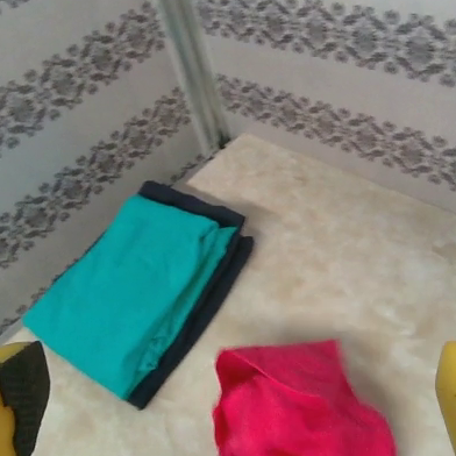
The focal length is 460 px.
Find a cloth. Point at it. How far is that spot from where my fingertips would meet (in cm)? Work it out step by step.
Where the fingertips would meet: pixel (242, 365), depth ≈ 9.3 cm
Cloth: pixel (112, 315), depth ≈ 48.0 cm
Forward = object depth - fingertip depth = 48.0 - 9.3 = 38.7 cm
Right of the fingertips ≈ -13.5 cm
Down from the fingertips ≈ 9.4 cm
Distance = √(forward² + right² + down²) = √(38.7² + (-13.5)² + 9.4²) = 42.1 cm
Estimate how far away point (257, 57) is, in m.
0.60
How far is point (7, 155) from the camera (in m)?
0.54
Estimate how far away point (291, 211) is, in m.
0.60
